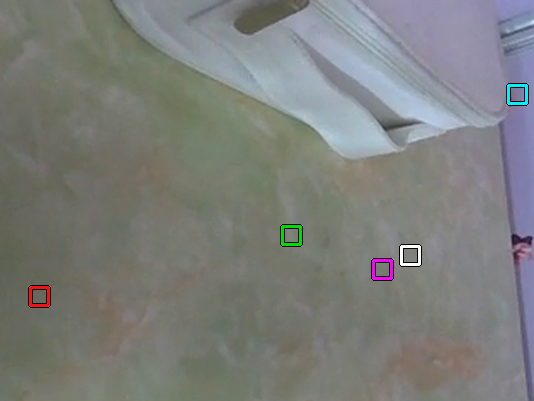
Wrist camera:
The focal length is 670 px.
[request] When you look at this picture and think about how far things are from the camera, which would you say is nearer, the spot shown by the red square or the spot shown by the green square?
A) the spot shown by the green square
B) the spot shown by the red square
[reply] B) the spot shown by the red square
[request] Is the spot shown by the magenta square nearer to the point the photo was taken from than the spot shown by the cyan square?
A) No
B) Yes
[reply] B) Yes
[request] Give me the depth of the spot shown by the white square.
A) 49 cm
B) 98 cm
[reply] A) 49 cm
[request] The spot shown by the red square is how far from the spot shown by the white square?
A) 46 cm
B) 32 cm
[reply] B) 32 cm
